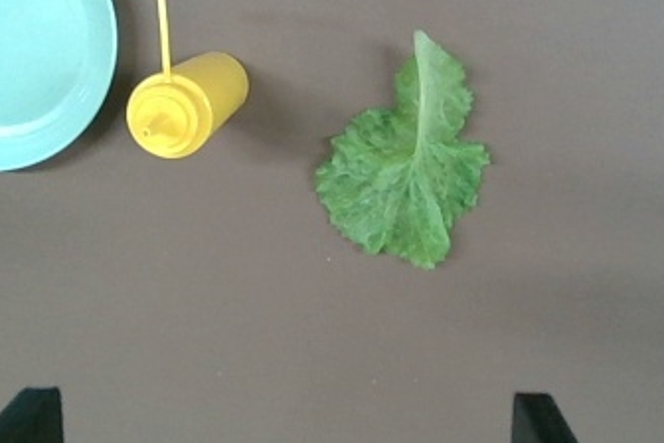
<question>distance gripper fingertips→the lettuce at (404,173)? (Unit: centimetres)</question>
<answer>About 38.8 cm from the lettuce at (404,173).</answer>
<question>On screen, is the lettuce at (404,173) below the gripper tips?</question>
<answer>No.</answer>
